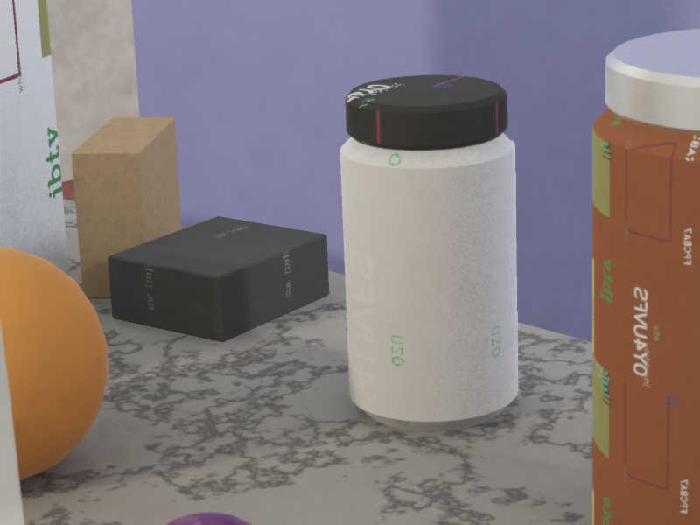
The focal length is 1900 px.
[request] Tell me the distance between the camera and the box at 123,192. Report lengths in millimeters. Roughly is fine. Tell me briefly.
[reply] Around 800mm.
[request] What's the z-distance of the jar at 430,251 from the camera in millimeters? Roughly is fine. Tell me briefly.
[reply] 632mm, roughly.
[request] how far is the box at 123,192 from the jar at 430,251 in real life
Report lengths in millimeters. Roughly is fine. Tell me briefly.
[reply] My estimate is 209mm.
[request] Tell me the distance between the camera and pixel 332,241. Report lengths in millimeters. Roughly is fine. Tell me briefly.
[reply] It's about 1084mm away.
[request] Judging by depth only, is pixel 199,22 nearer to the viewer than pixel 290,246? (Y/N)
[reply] N.
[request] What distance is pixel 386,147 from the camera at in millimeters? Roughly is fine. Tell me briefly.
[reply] Depth: 630mm.
